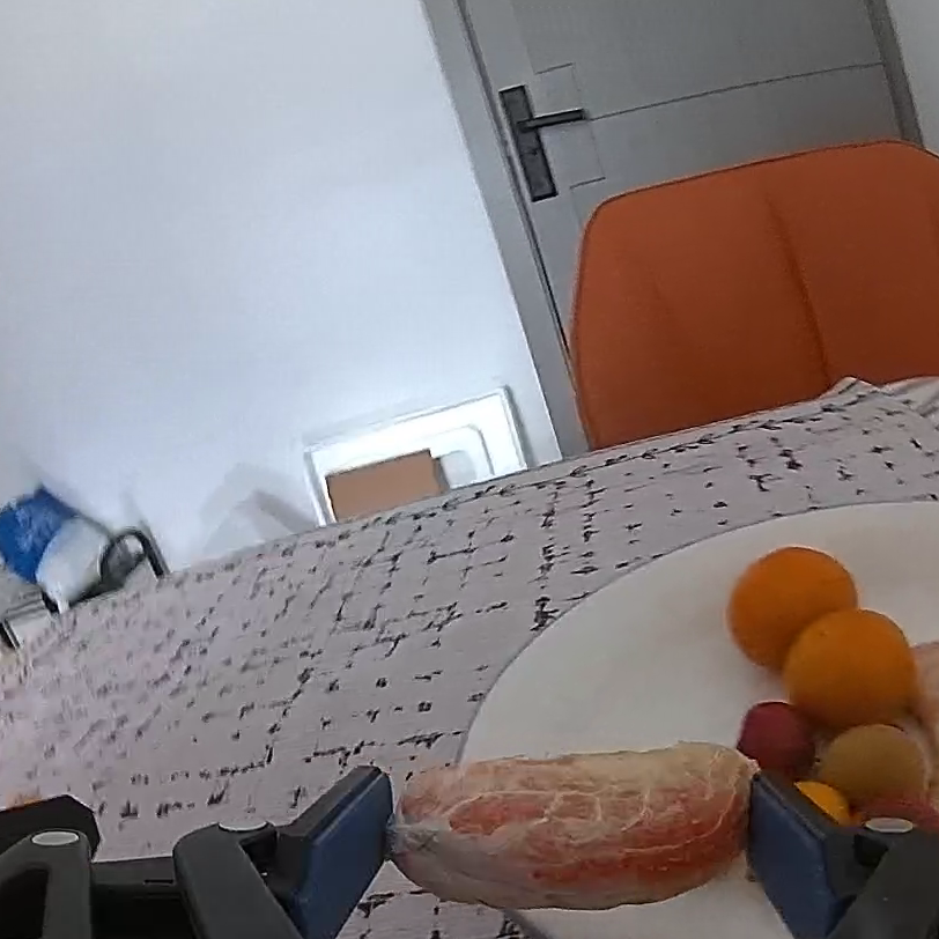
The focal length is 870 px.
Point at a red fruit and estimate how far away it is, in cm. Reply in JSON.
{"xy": [776, 734], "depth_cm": 21.9}
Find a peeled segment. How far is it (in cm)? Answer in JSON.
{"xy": [584, 828], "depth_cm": 11.6}
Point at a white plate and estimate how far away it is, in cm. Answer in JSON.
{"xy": [642, 667], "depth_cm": 27.6}
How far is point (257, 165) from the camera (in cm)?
153.2
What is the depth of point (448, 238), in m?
1.603
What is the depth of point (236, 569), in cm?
55.4
